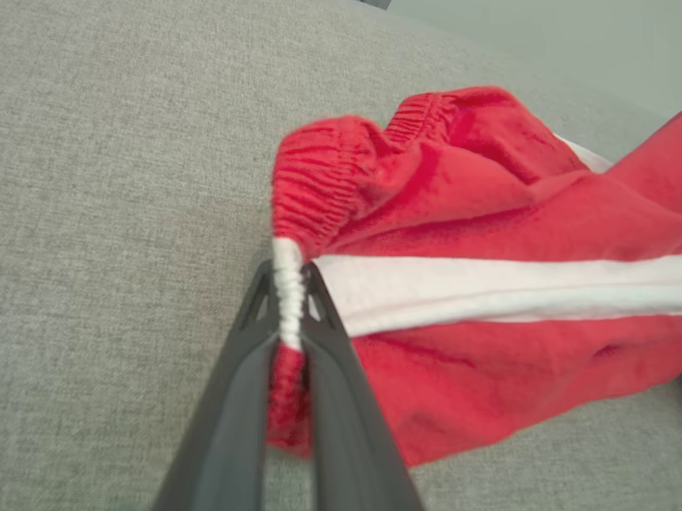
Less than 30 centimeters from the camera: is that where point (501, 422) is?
yes

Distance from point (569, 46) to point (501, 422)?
76.3 centimeters

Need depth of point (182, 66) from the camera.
17.0 centimeters

